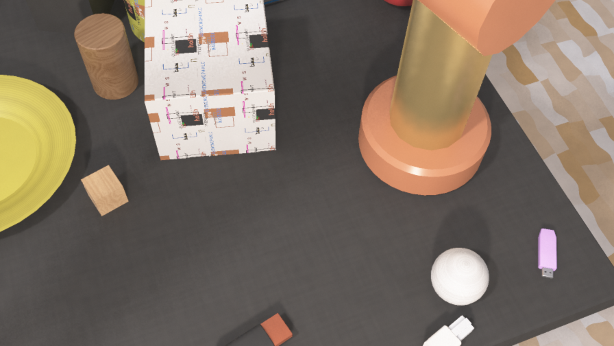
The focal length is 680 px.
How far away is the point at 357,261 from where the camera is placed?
506 mm

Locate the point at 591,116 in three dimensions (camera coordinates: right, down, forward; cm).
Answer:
(73.5, -14.6, 177.2)

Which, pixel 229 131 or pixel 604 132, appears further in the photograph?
pixel 604 132

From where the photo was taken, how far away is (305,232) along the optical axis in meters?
0.518

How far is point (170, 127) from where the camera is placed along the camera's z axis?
1.682ft

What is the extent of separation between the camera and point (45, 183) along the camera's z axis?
1.701 ft

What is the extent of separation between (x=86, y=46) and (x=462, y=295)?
0.335 m

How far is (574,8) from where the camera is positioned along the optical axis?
1979 millimetres

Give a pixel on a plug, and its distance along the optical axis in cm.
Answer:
(451, 333), 46.6 cm

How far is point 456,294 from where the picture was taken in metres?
0.464

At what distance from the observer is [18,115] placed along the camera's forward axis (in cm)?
56.0

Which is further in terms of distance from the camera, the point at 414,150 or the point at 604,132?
the point at 604,132

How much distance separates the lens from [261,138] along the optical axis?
0.539 meters

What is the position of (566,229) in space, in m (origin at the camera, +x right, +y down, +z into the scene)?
(0.199, 0.043, 0.525)

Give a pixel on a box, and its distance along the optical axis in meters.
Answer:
(208, 77), 0.495 meters

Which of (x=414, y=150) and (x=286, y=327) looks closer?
(x=286, y=327)

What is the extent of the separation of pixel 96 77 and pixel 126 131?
0.049 meters

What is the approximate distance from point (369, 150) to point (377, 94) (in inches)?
1.90

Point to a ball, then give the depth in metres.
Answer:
(460, 276), 0.461 metres

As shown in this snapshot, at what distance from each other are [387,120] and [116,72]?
0.725ft
